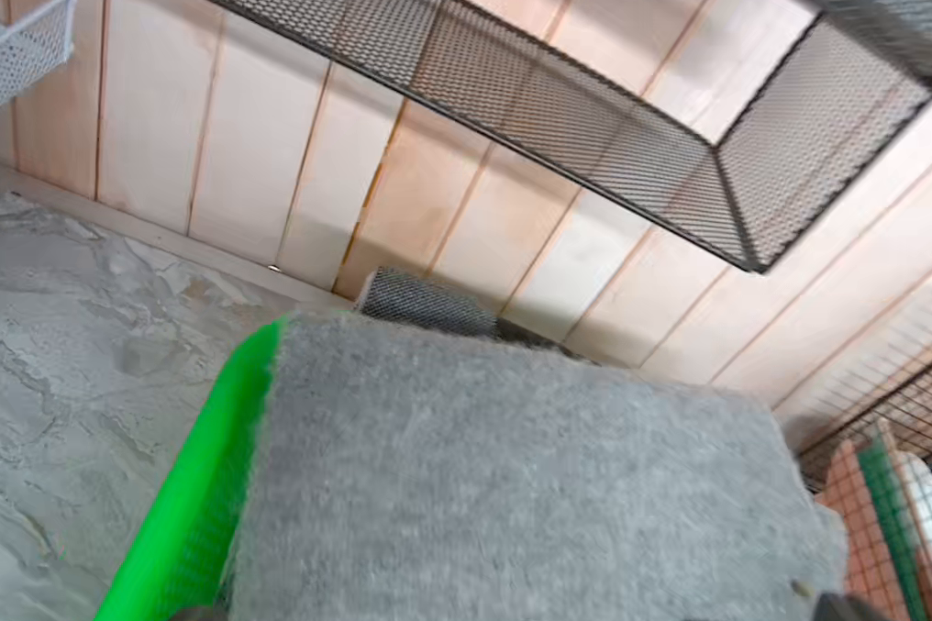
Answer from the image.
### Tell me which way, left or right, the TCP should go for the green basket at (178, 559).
left

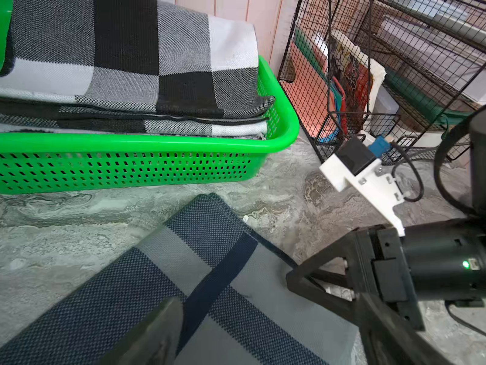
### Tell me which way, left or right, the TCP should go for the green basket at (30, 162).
left

